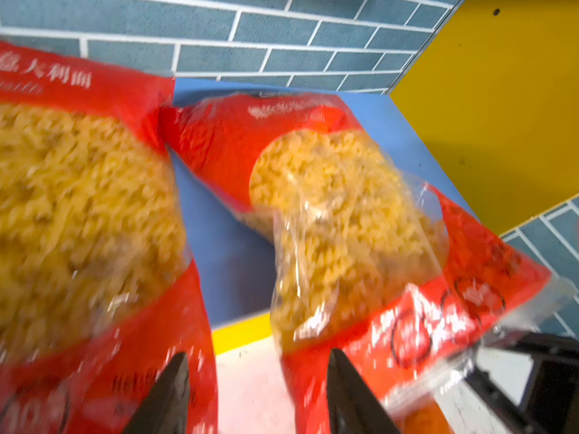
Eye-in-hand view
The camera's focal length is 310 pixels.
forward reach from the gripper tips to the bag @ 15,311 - 2.2 cm.
